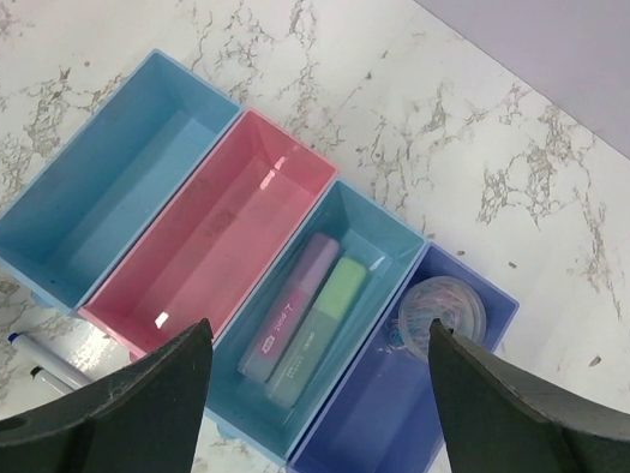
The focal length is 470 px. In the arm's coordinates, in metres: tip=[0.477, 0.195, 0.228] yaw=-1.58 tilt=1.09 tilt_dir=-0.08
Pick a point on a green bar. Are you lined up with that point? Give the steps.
Green bar: pixel (329, 311)
Going straight down, the gripper lands at: (284, 358)
Offset right in the picture ~ 0.033 m
Offset up in the picture ~ 0.033 m
Picture right, in the arm's axes = (cos(yaw), sin(yaw)) = (cos(-1.58), sin(-1.58)) = (-0.009, -1.000)
Picture up, in the arm's axes = (-sin(yaw), cos(yaw)) = (1.000, -0.009)
Move = offset right * picture right + offset up * picture up = 0.033 * (-0.009, -1.000) + 0.033 * (1.000, -0.009) = (0.033, -0.033) m
New position = tip + move = (0.477, 0.195) + (0.033, -0.033) = (0.510, 0.162) m
Length of the move = sqrt(0.033**2 + (-0.033)**2) = 0.047 m
Lined up (within 0.02 m)? 0.047 >= 0.02, so no
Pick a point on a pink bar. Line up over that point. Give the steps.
Pink bar: pixel (292, 299)
Going straight down, the gripper lands at: (284, 358)
Offset right in the picture ~ 0.005 m
Offset up in the picture ~ 0.042 m
Picture right, in the arm's axes = (cos(yaw), sin(yaw)) = (cos(-1.58), sin(-1.58)) = (-0.009, -1.000)
Picture up, in the arm's axes = (-sin(yaw), cos(yaw)) = (1.000, -0.009)
Move = offset right * picture right + offset up * picture up = 0.005 * (-0.009, -1.000) + 0.042 * (1.000, -0.009) = (0.042, -0.005) m
New position = tip + move = (0.477, 0.195) + (0.042, -0.005) = (0.519, 0.190) m
Length of the move = sqrt(0.042**2 + (-0.005)**2) = 0.042 m
Lined up to begin with (within 0.02 m)? 0.042 >= 0.02, so no
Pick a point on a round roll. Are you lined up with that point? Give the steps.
Round roll: pixel (441, 311)
Going straight down, the gripper lands at: (284, 358)
Offset right in the picture ~ 0.105 m
Offset up in the picture ~ 0.030 m
Picture right, in the arm's axes = (cos(yaw), sin(yaw)) = (cos(-1.58), sin(-1.58)) = (-0.009, -1.000)
Picture up, in the arm's axes = (-sin(yaw), cos(yaw)) = (1.000, -0.009)
Move = offset right * picture right + offset up * picture up = 0.105 * (-0.009, -1.000) + 0.030 * (1.000, -0.009) = (0.029, -0.105) m
New position = tip + move = (0.477, 0.195) + (0.029, -0.105) = (0.506, 0.090) m
Length of the move = sqrt(0.029**2 + (-0.105)**2) = 0.109 m
Lined up (within 0.02 m)? 0.109 >= 0.02, so no
